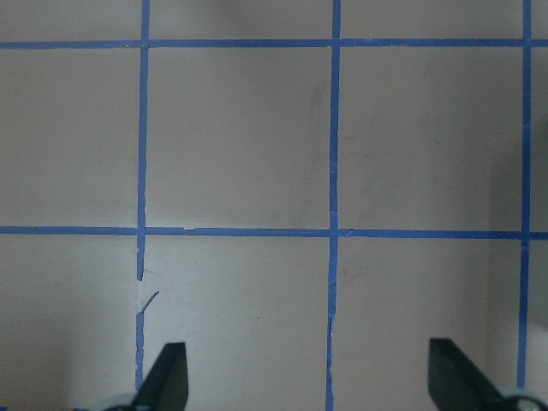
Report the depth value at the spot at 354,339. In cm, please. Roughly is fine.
Close to 50 cm.
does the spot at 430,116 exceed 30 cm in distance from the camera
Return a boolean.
true
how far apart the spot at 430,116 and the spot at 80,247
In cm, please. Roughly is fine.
~48 cm
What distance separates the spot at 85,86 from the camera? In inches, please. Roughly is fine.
20 in from the camera.
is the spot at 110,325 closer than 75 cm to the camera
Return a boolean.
true
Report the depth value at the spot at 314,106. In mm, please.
502 mm, roughly.
